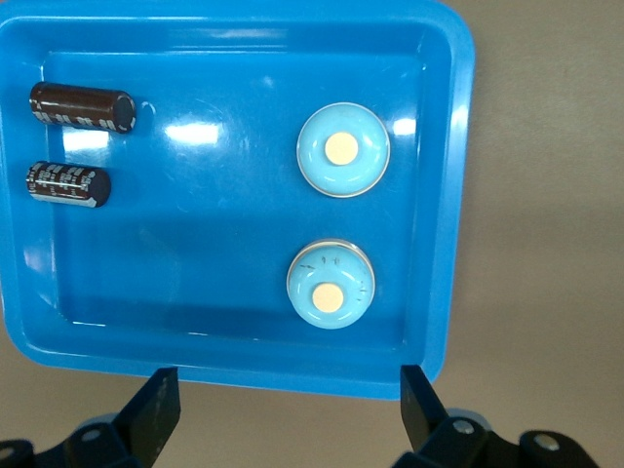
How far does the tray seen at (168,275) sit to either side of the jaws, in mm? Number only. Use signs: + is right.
-105
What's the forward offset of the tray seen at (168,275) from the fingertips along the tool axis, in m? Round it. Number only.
0.14
